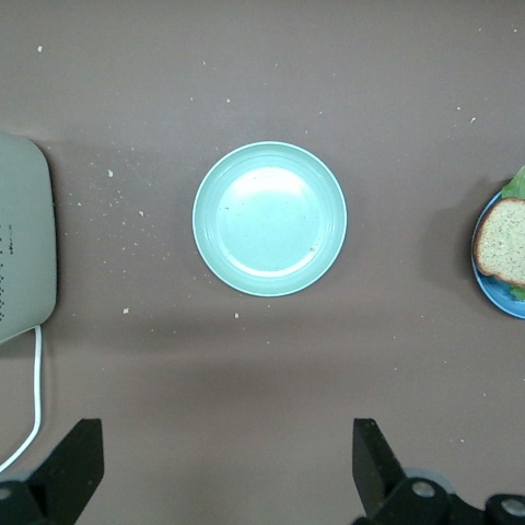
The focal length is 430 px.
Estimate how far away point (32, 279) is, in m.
0.488
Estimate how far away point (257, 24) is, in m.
0.537
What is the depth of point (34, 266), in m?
0.493
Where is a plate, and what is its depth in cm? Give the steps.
Pixel: (268, 213)
Edges: (193, 219), (346, 219)
Size in pixels = 346 - 193 = 153 px
Physical size ≈ 19.8 cm
Distance from the camera = focal length · physical size / size in pixels = 430 · 19.8 / 153 = 55.6 cm
